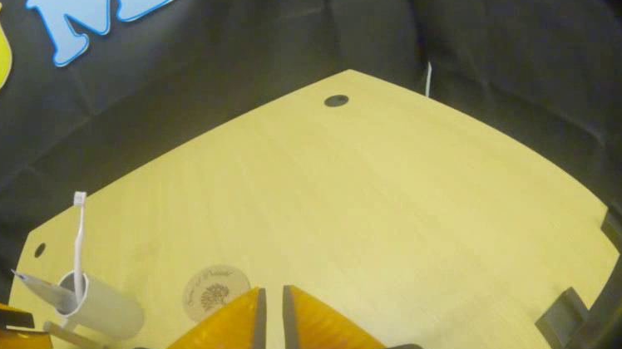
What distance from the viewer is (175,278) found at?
0.965ft

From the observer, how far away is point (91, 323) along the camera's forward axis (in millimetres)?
175

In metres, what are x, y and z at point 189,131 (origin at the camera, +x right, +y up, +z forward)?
(-0.297, 0.127, 0.628)

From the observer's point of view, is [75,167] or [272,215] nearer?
[272,215]

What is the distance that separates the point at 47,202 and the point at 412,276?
3.047ft

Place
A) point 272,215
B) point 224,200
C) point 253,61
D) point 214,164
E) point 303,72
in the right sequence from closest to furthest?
point 272,215
point 224,200
point 214,164
point 253,61
point 303,72

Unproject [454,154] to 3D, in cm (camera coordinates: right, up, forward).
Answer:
(20.4, 3.6, 35.0)

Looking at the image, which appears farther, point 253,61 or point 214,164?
point 253,61

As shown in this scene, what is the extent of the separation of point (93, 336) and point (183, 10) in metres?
0.694

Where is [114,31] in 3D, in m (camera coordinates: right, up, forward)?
(-0.386, 0.361, 0.390)

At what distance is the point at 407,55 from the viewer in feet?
2.465

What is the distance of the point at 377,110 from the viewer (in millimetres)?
501

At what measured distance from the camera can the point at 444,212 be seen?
0.280 meters

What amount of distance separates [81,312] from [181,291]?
13.1 centimetres

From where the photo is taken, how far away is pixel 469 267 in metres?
0.217

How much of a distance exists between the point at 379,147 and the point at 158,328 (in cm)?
41.0

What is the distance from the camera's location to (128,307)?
0.232m

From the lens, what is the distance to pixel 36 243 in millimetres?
441

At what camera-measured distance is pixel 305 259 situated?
0.926 feet

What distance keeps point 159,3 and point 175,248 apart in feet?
1.779

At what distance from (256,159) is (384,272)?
12.62 inches

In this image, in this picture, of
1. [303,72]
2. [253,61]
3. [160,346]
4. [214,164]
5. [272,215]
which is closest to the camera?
[160,346]
